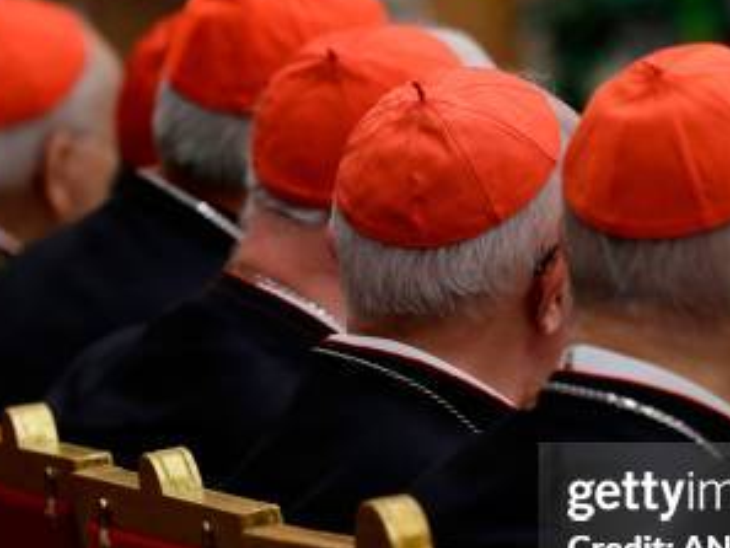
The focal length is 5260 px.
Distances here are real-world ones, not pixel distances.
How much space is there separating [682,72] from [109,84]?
3884 mm

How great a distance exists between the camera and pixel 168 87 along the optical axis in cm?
805

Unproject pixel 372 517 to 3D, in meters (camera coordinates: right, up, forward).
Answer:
(0.01, -0.23, 5.08)

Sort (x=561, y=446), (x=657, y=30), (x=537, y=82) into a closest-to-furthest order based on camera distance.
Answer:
(x=561, y=446)
(x=537, y=82)
(x=657, y=30)

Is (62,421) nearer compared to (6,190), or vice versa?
(62,421)

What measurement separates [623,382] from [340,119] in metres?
1.66

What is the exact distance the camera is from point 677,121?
563cm

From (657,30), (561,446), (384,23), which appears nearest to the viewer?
(561,446)

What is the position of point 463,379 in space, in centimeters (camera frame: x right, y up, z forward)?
(11, -12, 610)

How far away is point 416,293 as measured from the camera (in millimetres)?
6113

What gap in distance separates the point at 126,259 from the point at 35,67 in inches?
39.8

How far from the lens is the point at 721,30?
17.1 metres

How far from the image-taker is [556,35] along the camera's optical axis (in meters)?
17.5

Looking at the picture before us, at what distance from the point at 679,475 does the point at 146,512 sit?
835 mm

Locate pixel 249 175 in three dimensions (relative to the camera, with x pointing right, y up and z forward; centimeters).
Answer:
(-16, 14, 730)

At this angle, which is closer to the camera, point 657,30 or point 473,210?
point 473,210

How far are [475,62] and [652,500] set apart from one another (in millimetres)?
2098

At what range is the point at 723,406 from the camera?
17.9ft

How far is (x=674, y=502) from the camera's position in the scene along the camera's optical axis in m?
5.23

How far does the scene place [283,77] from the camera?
7205 mm

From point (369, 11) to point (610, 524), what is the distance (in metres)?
3.17

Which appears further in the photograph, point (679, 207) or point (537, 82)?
point (537, 82)

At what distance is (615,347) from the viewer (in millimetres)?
5455
